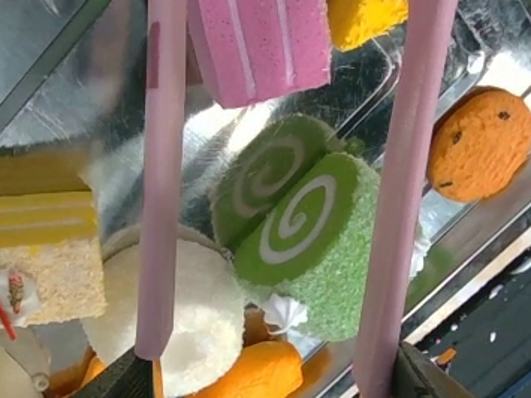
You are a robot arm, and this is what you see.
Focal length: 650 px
Operator: If the orange cookie were slid straight up to the top edge of the photo, would it still be in the right half?
Robot: yes
Operator: Suppose the green swirl roll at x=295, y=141 and the orange cookie trade spots. Would the green swirl roll then be the one farther left in the image?
Robot: no
